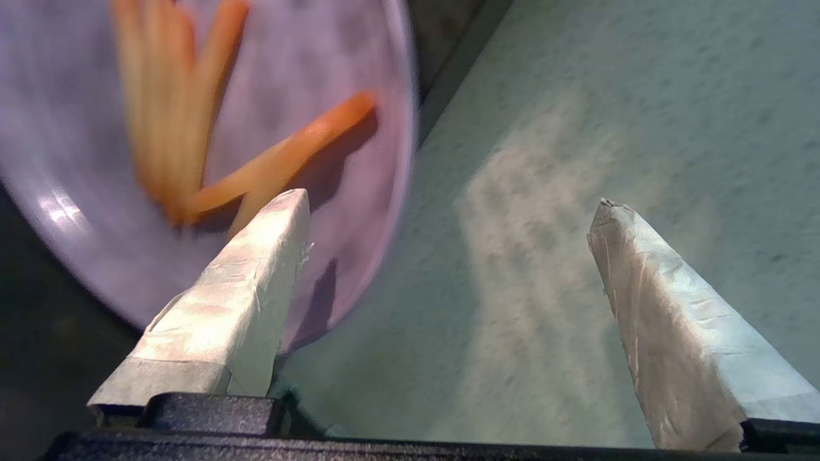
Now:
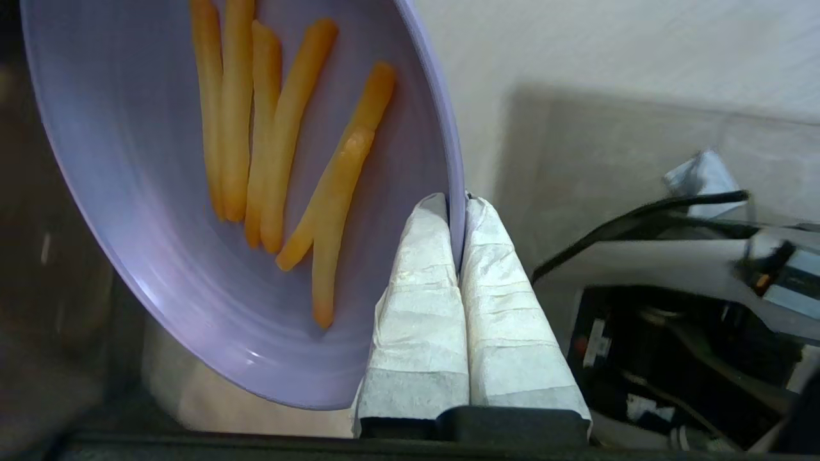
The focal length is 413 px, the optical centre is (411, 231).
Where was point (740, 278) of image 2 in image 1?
out of view
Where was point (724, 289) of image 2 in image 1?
out of view
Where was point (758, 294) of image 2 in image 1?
out of view
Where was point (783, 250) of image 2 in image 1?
out of view
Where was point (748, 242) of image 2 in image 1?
out of view
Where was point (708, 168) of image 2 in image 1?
out of view
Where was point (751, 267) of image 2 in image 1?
out of view
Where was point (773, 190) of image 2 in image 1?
out of view
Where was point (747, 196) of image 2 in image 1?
out of view
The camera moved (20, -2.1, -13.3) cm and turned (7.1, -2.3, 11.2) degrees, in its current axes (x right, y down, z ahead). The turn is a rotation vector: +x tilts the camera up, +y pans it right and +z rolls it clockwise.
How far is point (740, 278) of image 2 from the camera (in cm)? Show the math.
Same point in image 1: out of view, so can't triangulate
Depth ≈ 71.1 cm
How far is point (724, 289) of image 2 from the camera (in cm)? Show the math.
Same point in image 1: out of view, so can't triangulate
Depth ≈ 72.2 cm
